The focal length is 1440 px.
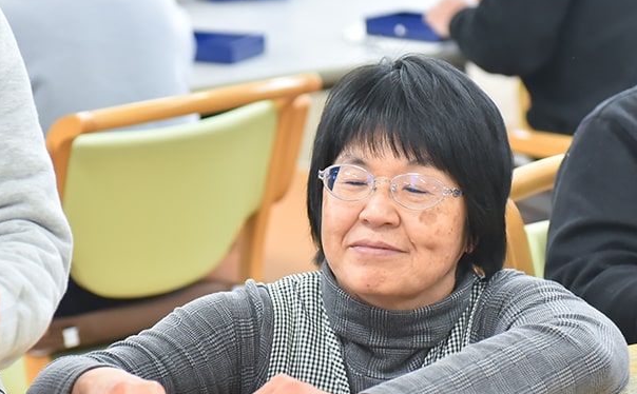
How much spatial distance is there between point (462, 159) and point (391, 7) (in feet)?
7.64

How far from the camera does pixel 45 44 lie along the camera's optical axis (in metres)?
2.60

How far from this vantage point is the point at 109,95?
2.61 meters

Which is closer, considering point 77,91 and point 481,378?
point 481,378

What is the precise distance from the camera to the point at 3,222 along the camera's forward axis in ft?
4.02

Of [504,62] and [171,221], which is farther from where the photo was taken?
[504,62]

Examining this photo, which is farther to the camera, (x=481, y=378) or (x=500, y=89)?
(x=500, y=89)

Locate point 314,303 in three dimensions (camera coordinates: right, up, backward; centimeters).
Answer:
(0, -11, -145)

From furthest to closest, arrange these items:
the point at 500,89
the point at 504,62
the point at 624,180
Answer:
the point at 500,89
the point at 504,62
the point at 624,180

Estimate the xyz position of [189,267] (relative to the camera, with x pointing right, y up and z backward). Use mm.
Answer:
(-216, -117, -2399)

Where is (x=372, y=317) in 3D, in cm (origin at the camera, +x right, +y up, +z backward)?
(5, -12, -141)

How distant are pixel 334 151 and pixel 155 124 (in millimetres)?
1293

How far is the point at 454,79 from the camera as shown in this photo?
147cm

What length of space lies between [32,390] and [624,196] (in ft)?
2.73

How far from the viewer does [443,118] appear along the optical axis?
4.69 feet

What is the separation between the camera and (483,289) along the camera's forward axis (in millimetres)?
1469

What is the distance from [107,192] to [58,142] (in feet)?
0.42

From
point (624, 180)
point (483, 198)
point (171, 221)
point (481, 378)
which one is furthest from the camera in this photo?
point (171, 221)

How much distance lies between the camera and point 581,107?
10.2ft

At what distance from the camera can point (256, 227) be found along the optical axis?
8.41 ft

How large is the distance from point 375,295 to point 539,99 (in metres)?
1.85

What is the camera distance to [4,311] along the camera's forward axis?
111cm

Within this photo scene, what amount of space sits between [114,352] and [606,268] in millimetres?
653
